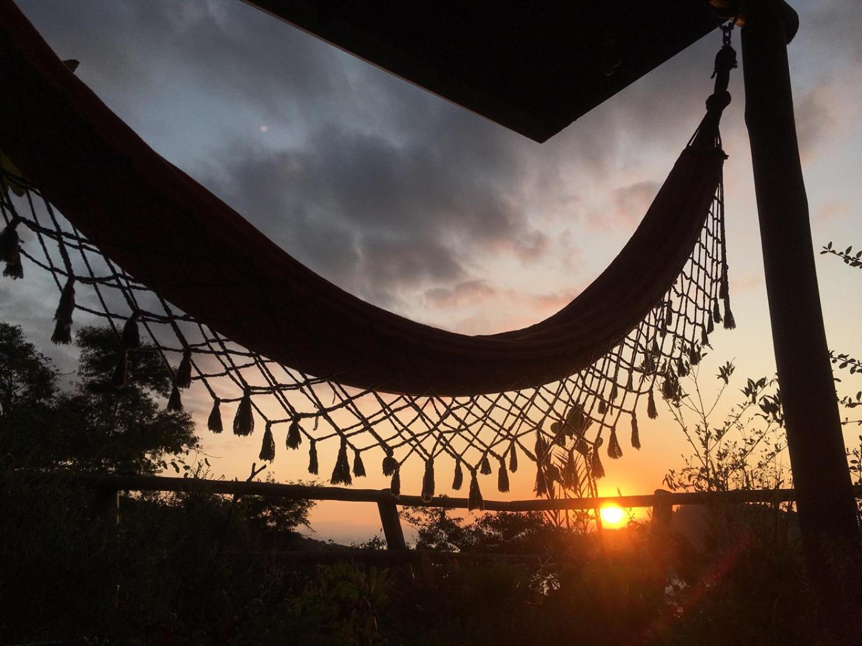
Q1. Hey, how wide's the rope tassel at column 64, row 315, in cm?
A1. 2.1 cm.

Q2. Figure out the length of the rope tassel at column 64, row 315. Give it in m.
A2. 0.090 m.

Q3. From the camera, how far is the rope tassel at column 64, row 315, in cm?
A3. 110.9 cm.

